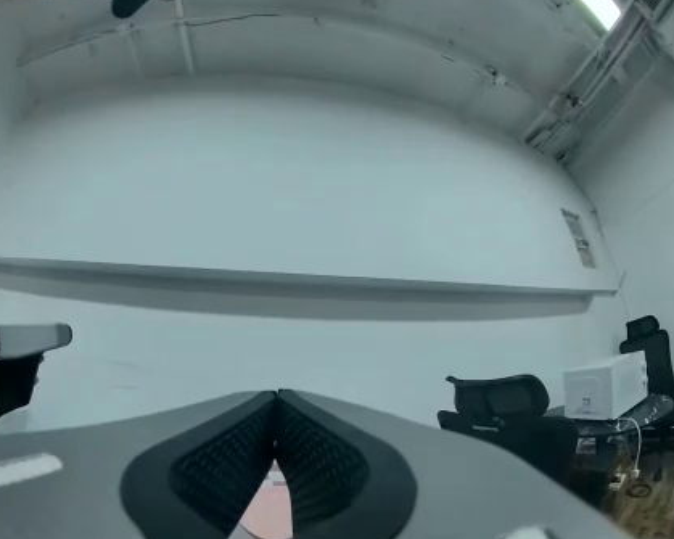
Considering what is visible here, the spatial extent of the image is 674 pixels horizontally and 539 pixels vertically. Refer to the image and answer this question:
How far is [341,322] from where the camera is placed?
1.10m

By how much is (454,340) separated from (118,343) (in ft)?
5.32

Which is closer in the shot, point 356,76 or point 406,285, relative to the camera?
point 406,285

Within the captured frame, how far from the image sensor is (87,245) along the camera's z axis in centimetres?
73.4

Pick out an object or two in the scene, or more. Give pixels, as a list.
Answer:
- pink plate (269,510)

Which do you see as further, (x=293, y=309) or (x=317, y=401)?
(x=293, y=309)

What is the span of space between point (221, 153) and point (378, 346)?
49.12 inches

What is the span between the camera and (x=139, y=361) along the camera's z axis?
0.76 meters

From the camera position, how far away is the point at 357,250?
1.07 meters

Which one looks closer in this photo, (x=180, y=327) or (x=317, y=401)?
(x=317, y=401)

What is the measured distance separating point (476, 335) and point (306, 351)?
947 mm

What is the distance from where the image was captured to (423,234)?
3.986 feet

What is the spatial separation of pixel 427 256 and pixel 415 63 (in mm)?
1552

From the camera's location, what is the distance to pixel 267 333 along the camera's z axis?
981mm

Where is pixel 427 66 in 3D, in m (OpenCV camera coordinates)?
(0.773, -1.536, 1.577)

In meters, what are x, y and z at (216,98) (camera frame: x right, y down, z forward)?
(-0.740, -1.152, 1.275)

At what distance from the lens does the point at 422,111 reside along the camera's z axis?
1.76m

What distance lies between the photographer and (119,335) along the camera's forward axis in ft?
2.52
